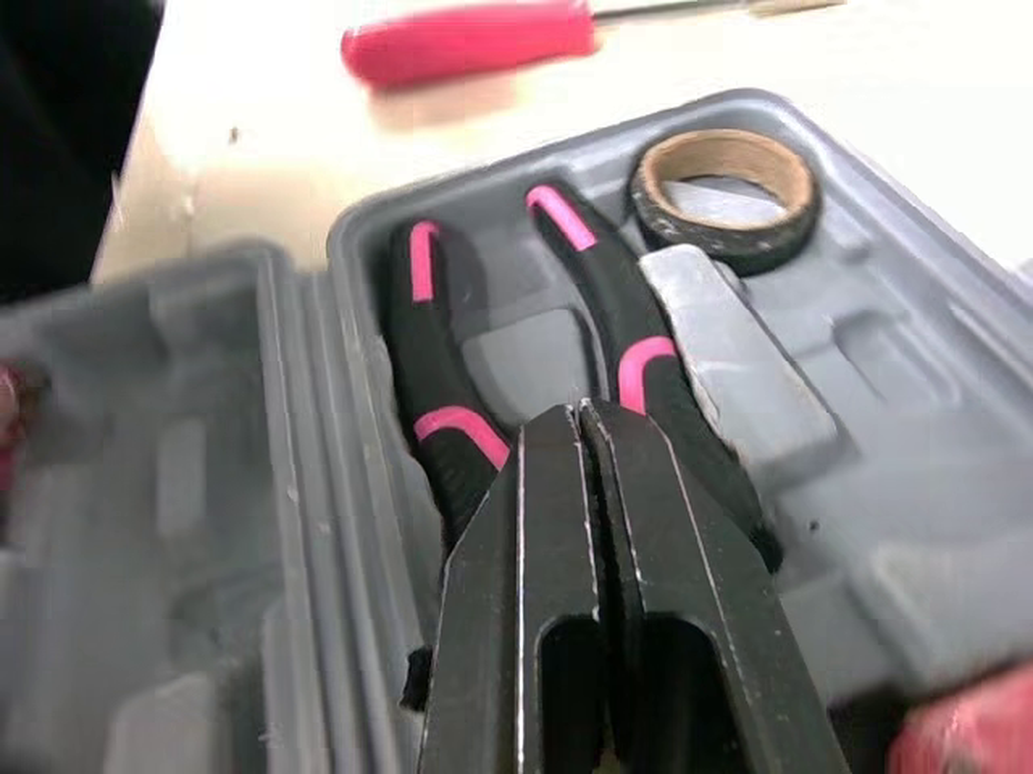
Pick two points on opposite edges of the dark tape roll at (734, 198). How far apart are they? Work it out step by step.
Physical size ≈ 4.1 cm
Opposite edges: (641, 161), (811, 229)
Size in pixels = √((811 − 641)² + (229 − 161)²) = 183 px
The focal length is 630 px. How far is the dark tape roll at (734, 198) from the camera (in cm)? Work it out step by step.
Depth = focal length × physical size / size in pixels = 630 × 4.1 / 183 = 14.1 cm
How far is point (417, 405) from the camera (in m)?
0.118
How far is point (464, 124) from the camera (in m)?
0.198
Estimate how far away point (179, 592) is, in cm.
11.2
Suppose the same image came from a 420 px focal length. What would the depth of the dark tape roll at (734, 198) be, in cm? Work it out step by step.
Depth = focal length × physical size / size in pixels = 420 × 4.1 / 183 = 9.4 cm
